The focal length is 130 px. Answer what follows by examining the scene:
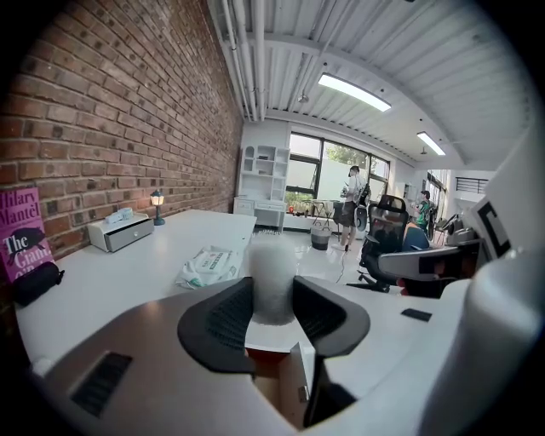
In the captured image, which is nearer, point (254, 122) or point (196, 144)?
point (196, 144)

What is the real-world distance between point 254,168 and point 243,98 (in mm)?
1358

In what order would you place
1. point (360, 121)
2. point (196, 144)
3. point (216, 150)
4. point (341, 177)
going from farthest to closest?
point (341, 177)
point (360, 121)
point (216, 150)
point (196, 144)

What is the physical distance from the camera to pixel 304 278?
93mm

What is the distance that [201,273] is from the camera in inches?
10.13

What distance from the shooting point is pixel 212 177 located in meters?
1.503

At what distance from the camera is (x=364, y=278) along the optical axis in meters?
1.312

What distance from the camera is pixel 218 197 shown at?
184.0 cm

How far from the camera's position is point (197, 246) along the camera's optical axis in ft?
1.480

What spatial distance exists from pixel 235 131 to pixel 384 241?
2.893 metres

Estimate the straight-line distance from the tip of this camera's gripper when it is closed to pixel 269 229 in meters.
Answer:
3.125

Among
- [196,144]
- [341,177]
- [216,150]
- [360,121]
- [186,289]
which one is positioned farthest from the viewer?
[341,177]

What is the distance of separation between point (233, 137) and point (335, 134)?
2.578m

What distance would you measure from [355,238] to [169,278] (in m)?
3.880

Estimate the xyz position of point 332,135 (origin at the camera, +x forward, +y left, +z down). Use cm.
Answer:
(286.8, -161.6, -209.9)

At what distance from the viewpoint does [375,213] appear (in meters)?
1.234

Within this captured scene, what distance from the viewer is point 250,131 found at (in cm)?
274.1

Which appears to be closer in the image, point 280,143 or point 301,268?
point 301,268

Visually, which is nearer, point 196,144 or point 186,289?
point 186,289

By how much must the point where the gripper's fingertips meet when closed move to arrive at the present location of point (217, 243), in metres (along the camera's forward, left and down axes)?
(0.391, 0.226, 0.062)

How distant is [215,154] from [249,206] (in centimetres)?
115.9

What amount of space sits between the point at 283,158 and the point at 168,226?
8.581ft

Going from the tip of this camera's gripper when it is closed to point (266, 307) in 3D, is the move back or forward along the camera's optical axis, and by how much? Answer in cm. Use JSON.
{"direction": "back", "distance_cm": 1.9}

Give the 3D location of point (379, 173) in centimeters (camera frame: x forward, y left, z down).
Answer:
(337.0, -354.9, -139.7)

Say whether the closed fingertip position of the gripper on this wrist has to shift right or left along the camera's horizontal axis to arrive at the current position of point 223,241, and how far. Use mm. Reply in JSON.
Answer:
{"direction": "left", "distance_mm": 213}

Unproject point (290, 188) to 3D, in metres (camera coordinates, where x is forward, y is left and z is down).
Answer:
(3.402, -0.541, -0.738)

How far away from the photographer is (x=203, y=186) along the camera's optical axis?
4.299ft
